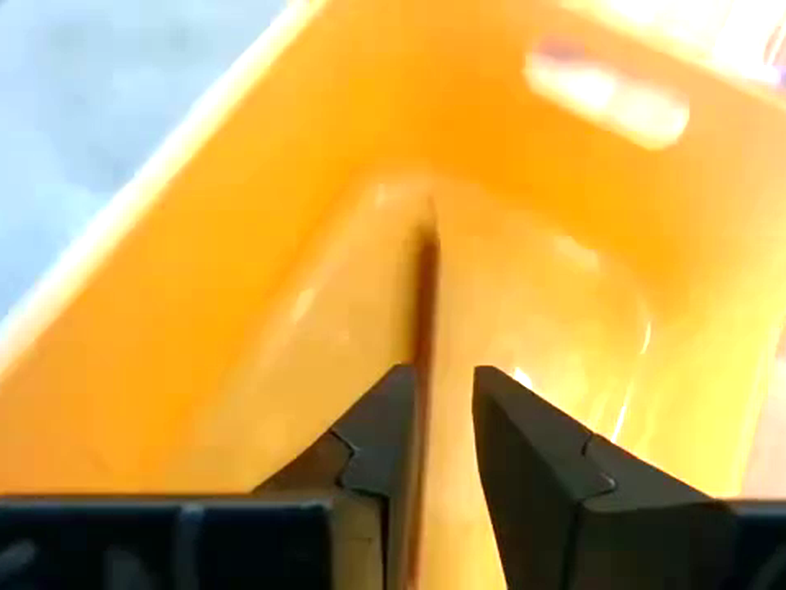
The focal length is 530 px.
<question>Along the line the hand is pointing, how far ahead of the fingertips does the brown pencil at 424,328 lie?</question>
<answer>6.5cm forward.</answer>
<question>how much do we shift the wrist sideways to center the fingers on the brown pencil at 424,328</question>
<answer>0.4cm left, approximately.</answer>
